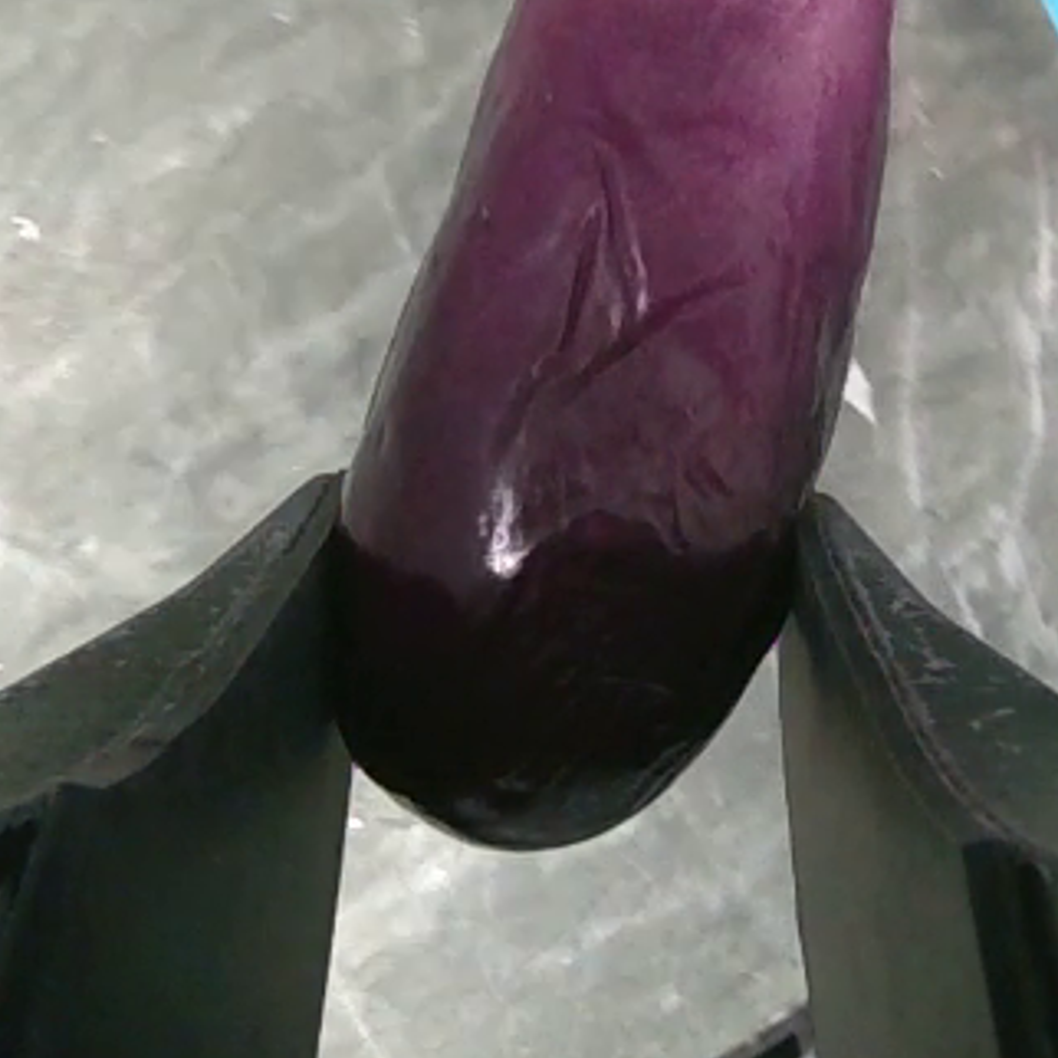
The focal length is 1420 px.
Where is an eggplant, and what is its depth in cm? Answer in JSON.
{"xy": [602, 412], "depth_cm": 11.7}
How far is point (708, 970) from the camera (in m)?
0.28
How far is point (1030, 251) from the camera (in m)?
0.29
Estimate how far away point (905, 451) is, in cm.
28.6
